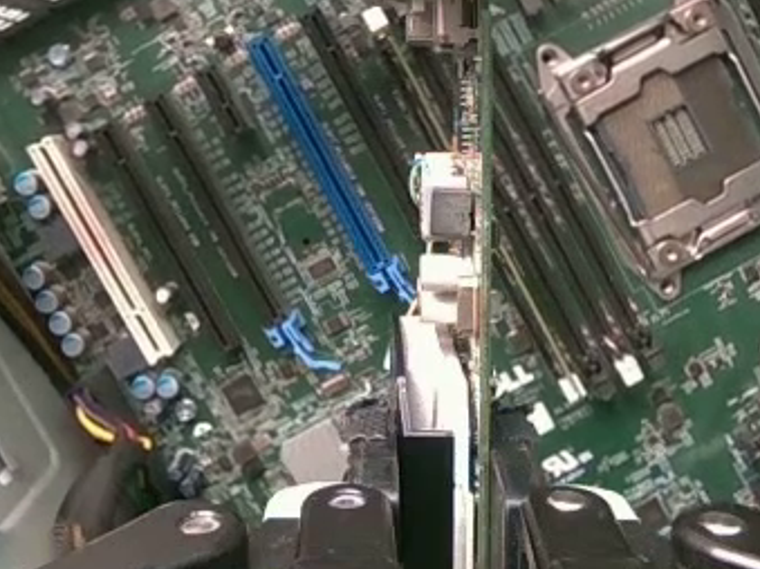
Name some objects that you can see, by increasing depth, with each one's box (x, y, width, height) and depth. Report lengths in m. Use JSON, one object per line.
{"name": "white expansion slot", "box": [27, 137, 152, 228], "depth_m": 0.302}
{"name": "black RAM slot", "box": [300, 9, 117, 215], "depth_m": 0.303}
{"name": "black RAM slot", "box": [197, 65, 59, 76], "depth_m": 0.304}
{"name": "black RAM slot", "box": [96, 123, 146, 229], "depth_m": 0.306}
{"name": "blue PCIe slot", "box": [247, 36, 168, 266], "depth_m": 0.307}
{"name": "black RAM slot", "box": [148, 94, 134, 233], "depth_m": 0.307}
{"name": "black RAM slot", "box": [493, 56, 155, 293], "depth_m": 0.311}
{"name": "black RAM slot", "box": [381, 45, 193, 331], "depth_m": 0.314}
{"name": "black RAM slot", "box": [419, 54, 195, 340], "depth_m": 0.316}

